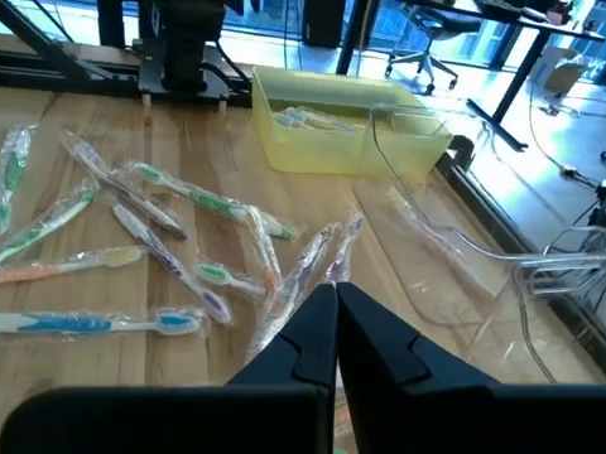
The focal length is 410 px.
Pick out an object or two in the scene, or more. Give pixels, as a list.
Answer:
- yellow bin (332,126)

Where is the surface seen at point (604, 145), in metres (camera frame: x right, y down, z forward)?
(2.411, -0.652, 3.242)

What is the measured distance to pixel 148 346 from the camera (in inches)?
11.81

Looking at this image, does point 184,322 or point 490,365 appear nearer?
point 184,322

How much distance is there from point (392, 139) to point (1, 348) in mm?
445

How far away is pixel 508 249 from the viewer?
0.487m

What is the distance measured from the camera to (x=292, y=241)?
423mm

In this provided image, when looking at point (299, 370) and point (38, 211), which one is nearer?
point (299, 370)

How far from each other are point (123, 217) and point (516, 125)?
3.430m

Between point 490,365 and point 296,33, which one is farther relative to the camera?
point 296,33

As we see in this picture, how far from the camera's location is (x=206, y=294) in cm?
33.7

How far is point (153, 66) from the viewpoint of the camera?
0.605 m

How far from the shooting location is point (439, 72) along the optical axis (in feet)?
12.235

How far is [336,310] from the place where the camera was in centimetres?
8.6

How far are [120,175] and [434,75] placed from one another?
3752 millimetres

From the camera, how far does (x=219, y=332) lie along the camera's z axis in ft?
1.054

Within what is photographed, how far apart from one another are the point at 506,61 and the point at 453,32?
37.32 inches

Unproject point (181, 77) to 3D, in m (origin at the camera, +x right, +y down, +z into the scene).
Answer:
(-0.173, -0.212, 0.576)
